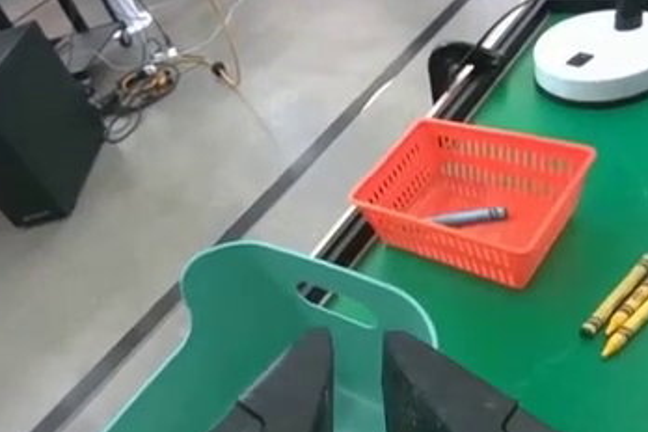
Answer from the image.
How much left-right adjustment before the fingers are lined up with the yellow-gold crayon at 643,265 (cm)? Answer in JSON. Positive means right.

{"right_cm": 22.0}

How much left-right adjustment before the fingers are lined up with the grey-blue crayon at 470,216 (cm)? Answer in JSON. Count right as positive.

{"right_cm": 12.4}

